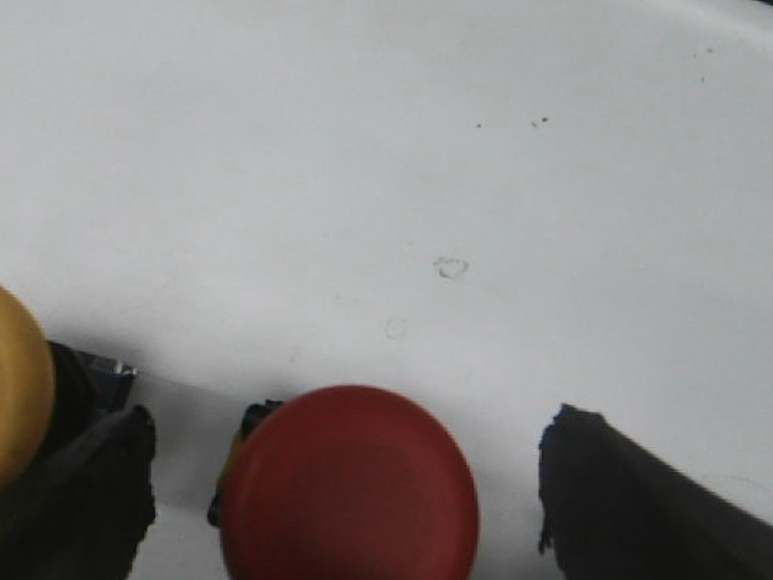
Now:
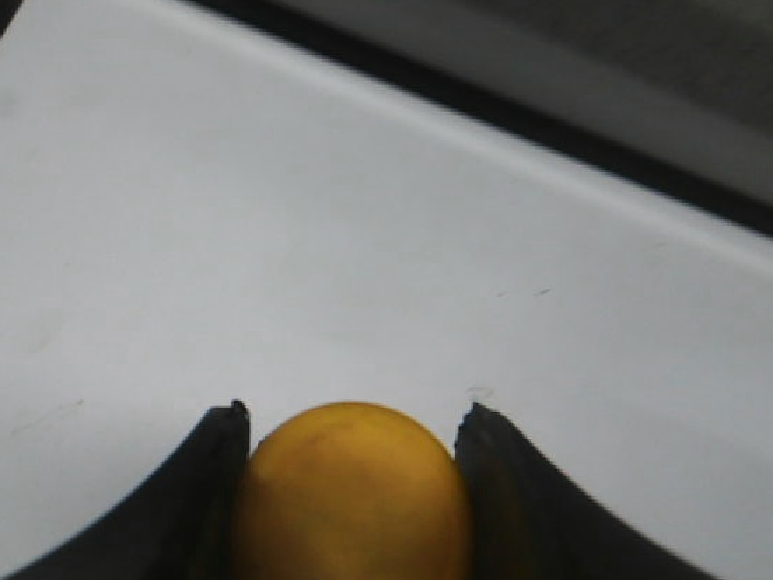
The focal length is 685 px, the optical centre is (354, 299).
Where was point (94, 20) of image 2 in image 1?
out of view
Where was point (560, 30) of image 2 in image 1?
out of view
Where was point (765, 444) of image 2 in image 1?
out of view
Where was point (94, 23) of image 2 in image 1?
out of view
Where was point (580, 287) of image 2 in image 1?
[596, 115]
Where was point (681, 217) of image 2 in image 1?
[742, 14]
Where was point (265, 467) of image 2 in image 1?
moved
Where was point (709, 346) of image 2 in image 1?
out of view
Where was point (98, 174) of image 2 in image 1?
out of view
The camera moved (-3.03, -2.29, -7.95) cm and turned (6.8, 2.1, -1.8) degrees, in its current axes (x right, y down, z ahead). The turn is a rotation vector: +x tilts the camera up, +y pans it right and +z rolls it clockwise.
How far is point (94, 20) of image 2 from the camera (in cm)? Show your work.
Match in image 1: out of view, so can't triangulate
Estimated depth ≈ 28.8 cm
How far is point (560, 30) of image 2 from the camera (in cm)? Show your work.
Match in image 1: out of view, so can't triangulate
Estimated depth ≈ 24.9 cm
